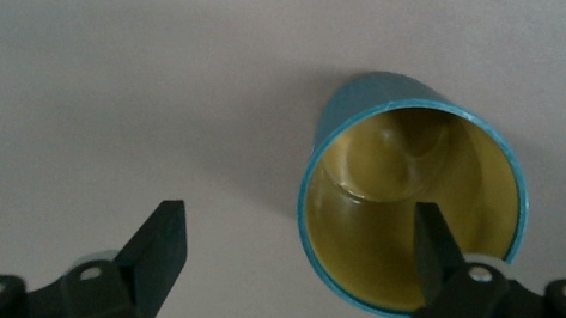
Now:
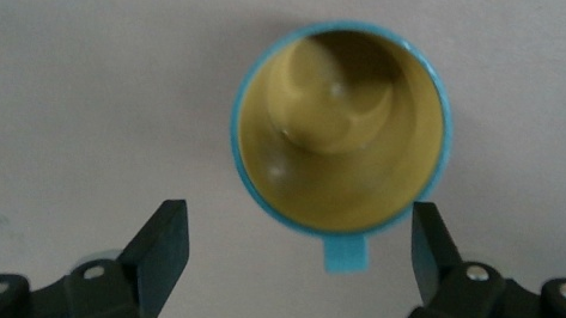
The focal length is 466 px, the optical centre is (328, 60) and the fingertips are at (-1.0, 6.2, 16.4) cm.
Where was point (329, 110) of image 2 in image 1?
[384, 157]
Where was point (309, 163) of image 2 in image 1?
[372, 215]
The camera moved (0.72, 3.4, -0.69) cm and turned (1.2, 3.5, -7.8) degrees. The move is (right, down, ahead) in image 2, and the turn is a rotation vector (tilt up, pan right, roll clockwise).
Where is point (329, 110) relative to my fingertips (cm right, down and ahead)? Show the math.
Same point in image 1: (384, 157)
Lens distortion: small
Without the rotation = (384, 157) rotated by (-1.2, -3.5, 7.8) degrees = (341, 172)
Parallax in y = 172 - 110 = 62 px
Pixels from centre = 172 - 60 = 112 px
Depth = (focal length * move down - pixels from centre * move ahead) / parallax = (466 * 3.4 - 112 * (-0.69)) / 62 = (1584.4 - (-77.28)) / 62 = 1661.68 / 62 = 26.8 cm
Right of the camera = (x - centre x) * depth / focal length = (329 - 328) * 26.8 / 466 = 0.1 cm
Down from the camera = (y - centre y) * depth / focal length = (110 - 60) * 26.8 / 466 = 2.9 cm
Offset = (right, down, depth) - fingertips = (0.1, 2.9, 26.8) - (-1.0, 6.2, 16.4) = (1.1, -3.3, 10.4) cm
Between the fingers? no
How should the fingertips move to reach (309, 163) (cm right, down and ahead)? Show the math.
Same point in image 1: (372, 215)
Lens distortion: small
Without the rotation = (372, 215) rotated by (-1.2, -3.5, 7.8) degrees = (322, 228)
Parallax in y = 228 - 163 = 65 px
Pixels from centre = 228 - 60 = 168 px
Depth = (focal length * move down - pixels from centre * move ahead) / parallax = (466 * 3.4 - 168 * (-0.69)) / 65 = (1584.4 - (-115.92)) / 65 = 1700.32 / 65 = 26.2 cm
Right of the camera = (x - centre x) * depth / focal length = (309 - 328) * 26.2 / 466 = -1.1 cm
Down from the camera = (y - centre y) * depth / focal length = (163 - 60) * 26.2 / 466 = 5.8 cm
Offset = (right, down, depth) - fingertips = (-1.1, 5.8, 26.2) - (-1.0, 6.2, 16.4) = (-0.1, -0.4, 9.8) cm
Between the fingers? no
